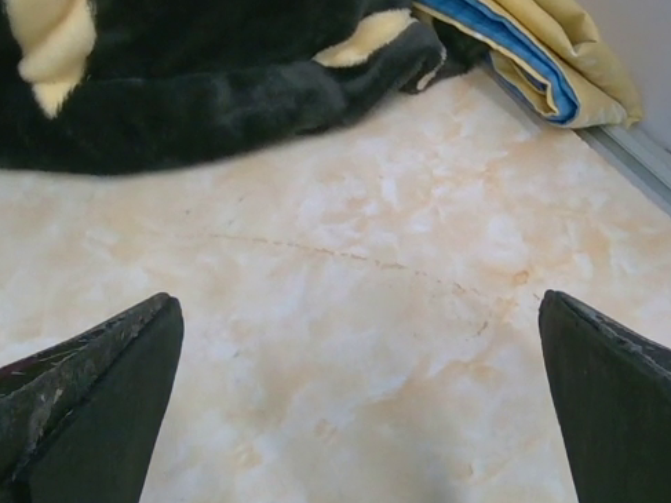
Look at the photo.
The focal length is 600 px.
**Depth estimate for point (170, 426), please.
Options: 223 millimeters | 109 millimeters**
223 millimeters

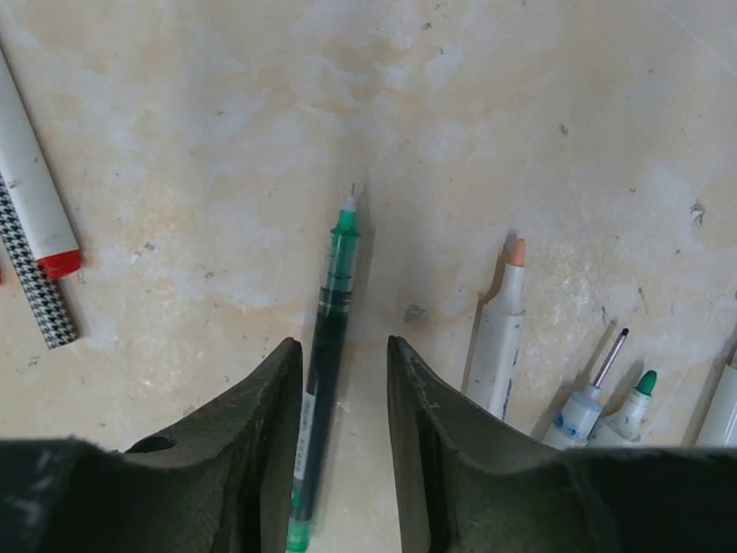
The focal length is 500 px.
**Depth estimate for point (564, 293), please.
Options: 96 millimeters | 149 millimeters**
149 millimeters

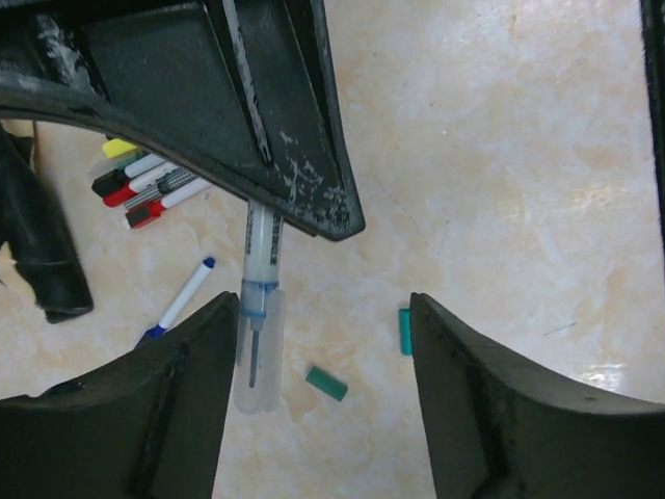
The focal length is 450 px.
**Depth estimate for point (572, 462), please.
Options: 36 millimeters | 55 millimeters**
55 millimeters

